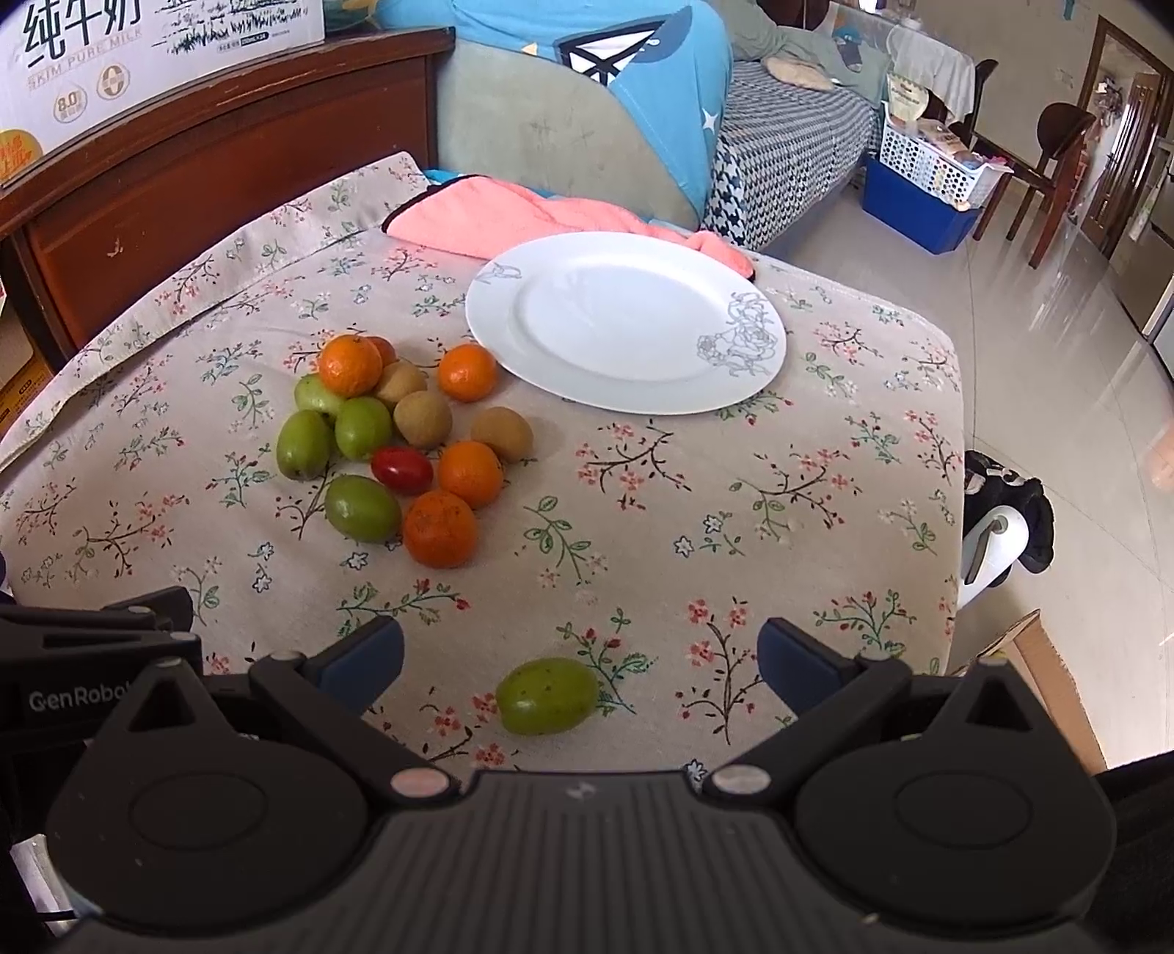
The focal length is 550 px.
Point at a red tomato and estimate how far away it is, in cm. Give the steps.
Position in the image: (401, 468)
Opposite edges: (402, 447), (402, 493)
Apparent size = 493 - 447 = 46 px
True size ≈ 2.1 cm
Distance from the camera = focal length × true size / apparent size = 550 × 2.1 / 46 = 25.1 cm
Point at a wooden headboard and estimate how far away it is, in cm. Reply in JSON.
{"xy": [373, 104], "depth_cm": 41.6}
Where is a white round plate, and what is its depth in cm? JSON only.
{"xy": [605, 319], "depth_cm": 33.6}
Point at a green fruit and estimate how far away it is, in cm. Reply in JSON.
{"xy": [360, 508], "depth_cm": 21.6}
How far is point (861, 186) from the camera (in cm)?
158.8
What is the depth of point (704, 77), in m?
0.369
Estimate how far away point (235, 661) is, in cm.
18.8
